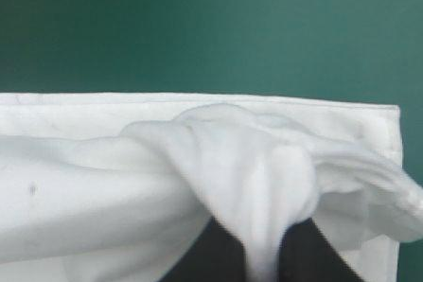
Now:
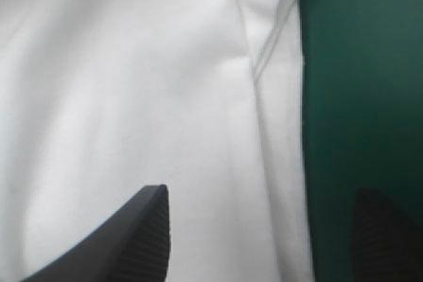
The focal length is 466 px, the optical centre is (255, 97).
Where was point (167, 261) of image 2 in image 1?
on the gripper
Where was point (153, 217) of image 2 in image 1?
on the gripper
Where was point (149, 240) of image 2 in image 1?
on the gripper
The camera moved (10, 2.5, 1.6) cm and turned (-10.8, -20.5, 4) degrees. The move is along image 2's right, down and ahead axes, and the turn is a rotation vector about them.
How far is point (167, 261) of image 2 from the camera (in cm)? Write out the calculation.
Match in image 1: it moves with the camera, so can't triangulate
Estimated depth ≈ 11.8 cm
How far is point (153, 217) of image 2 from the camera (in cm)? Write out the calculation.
Match in image 1: it moves with the camera, so can't triangulate
Estimated depth ≈ 10.4 cm
